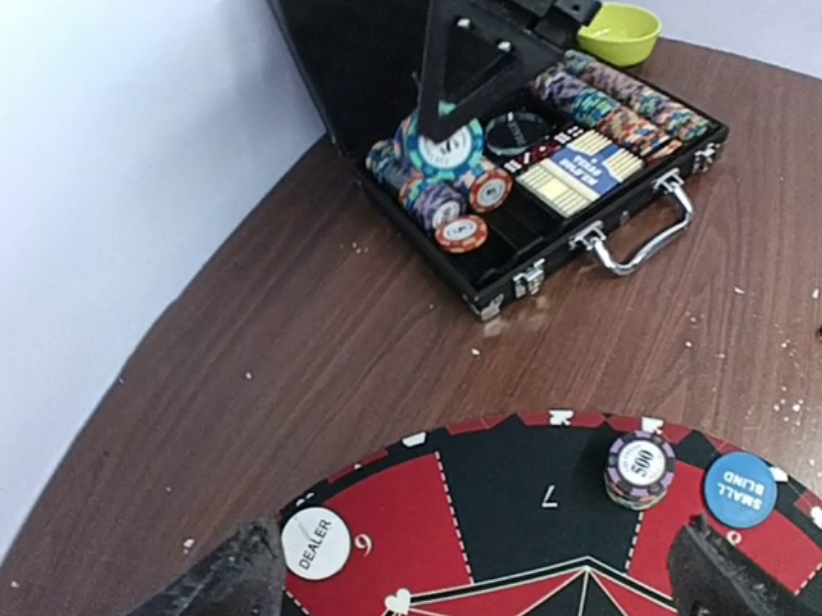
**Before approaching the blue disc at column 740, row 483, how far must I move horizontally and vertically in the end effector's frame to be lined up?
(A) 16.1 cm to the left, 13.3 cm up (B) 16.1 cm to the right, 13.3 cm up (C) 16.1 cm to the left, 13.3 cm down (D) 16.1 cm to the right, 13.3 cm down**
D

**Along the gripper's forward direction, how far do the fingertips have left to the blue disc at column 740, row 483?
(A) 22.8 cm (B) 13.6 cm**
B

